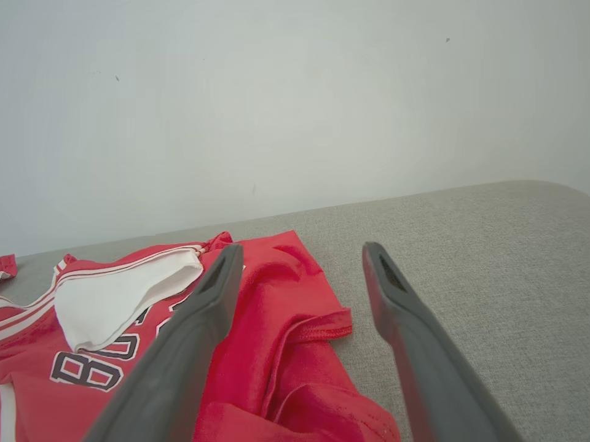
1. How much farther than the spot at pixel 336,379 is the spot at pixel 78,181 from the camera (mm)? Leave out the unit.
443
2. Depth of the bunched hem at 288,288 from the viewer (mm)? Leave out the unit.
236
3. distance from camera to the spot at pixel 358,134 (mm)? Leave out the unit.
535
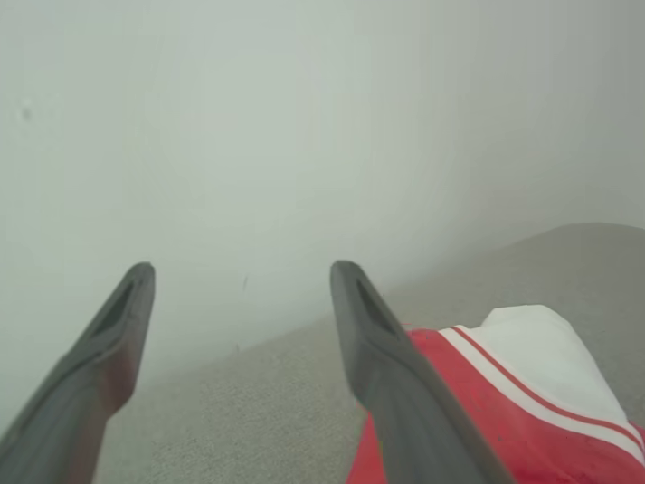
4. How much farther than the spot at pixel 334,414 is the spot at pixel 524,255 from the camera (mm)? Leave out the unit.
250
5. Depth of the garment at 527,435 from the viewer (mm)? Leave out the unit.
250
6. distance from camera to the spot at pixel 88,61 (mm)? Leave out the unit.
373
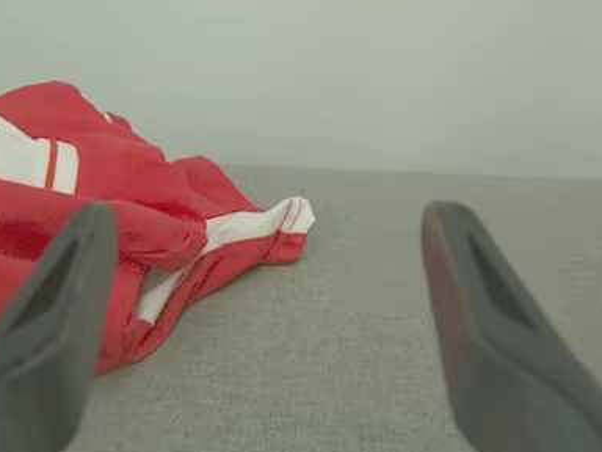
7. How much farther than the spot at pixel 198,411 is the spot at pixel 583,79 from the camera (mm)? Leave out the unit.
332
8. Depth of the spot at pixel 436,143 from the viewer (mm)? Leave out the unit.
646
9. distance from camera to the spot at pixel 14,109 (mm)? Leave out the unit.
410
